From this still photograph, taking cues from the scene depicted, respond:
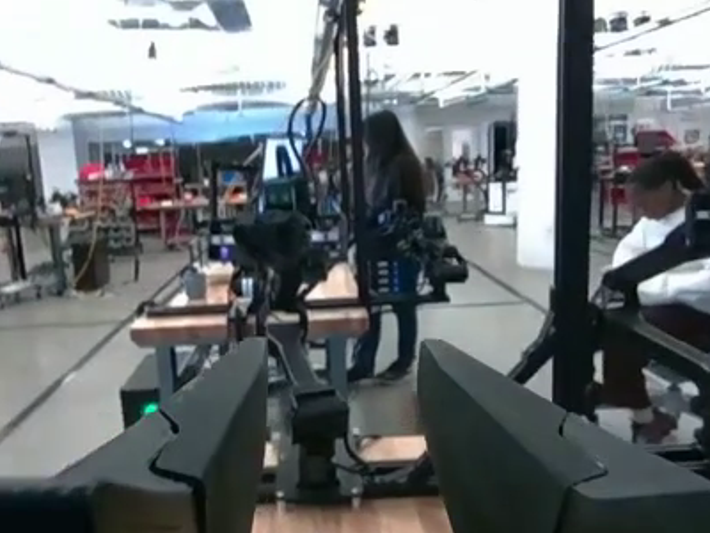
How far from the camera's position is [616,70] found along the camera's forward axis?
551.5 centimetres

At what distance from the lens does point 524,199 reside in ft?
18.208

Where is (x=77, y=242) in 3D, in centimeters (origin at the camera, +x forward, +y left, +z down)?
(572.0, 288.9, -24.8)

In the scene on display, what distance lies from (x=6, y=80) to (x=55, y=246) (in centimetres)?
169.6

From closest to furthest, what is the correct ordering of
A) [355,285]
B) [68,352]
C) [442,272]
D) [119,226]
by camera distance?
[442,272], [355,285], [68,352], [119,226]

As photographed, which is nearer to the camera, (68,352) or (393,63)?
(68,352)

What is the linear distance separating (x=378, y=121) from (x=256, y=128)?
3.164 metres

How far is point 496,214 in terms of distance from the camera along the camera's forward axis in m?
5.891

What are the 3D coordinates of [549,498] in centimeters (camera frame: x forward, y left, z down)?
(6.4, -2.1, 2.5)

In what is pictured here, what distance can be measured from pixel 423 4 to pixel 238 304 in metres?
4.356

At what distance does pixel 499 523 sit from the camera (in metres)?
0.075

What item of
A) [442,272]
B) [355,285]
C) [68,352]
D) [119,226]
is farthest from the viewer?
[119,226]

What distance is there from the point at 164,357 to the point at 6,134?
4.803 m

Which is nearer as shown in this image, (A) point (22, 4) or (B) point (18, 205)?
(A) point (22, 4)

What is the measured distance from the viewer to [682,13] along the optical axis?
203.12 inches

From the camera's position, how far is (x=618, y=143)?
5.690 m

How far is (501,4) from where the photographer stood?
5.312 metres

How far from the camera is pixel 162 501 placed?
4.8 centimetres

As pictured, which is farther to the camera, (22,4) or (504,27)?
(504,27)

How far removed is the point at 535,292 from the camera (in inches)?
206.96

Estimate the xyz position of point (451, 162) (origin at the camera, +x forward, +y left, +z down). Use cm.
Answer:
(589.5, -95.3, -104.1)

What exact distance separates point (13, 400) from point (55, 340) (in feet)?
4.075

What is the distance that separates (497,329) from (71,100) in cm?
463.4
